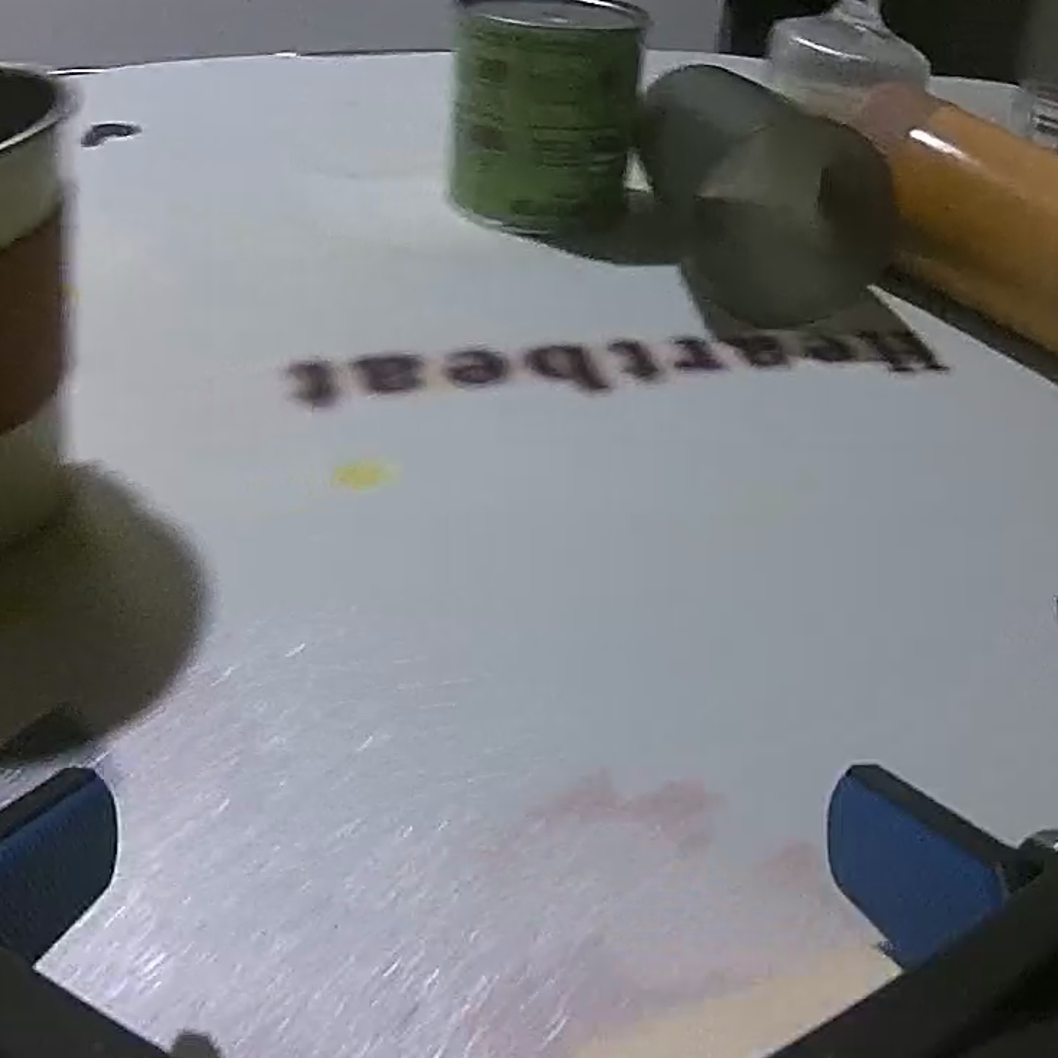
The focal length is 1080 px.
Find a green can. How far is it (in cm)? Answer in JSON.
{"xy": [549, 64], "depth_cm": 34.5}
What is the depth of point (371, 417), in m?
0.292
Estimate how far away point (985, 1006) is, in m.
0.067
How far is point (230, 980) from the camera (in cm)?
16.6
